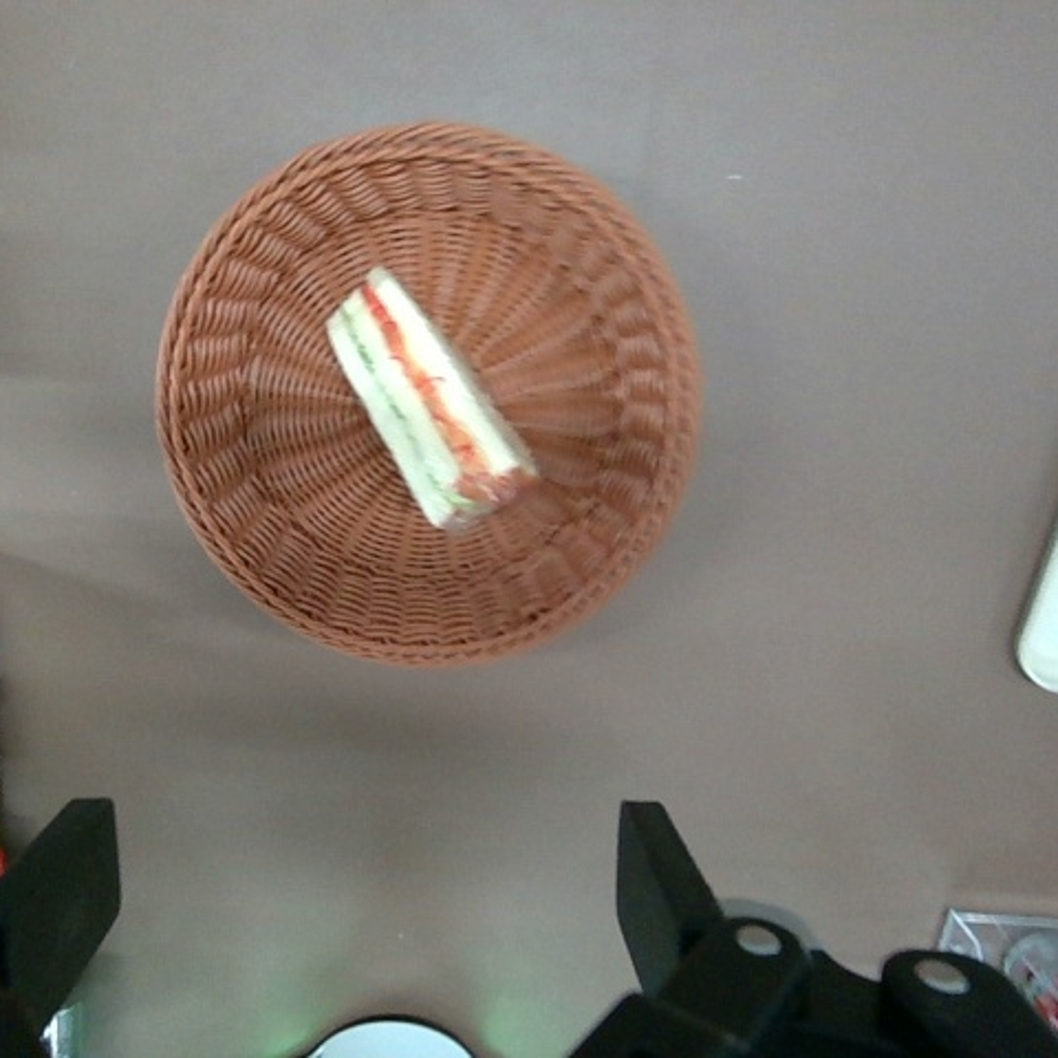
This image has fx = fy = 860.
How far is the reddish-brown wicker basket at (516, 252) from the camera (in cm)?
46.2
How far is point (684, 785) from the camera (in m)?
0.594
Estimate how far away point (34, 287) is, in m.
0.499
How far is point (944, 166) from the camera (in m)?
0.466
